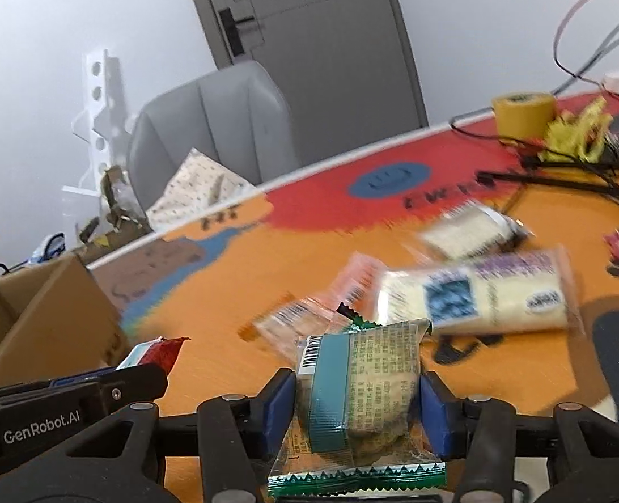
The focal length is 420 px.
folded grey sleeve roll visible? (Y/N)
N
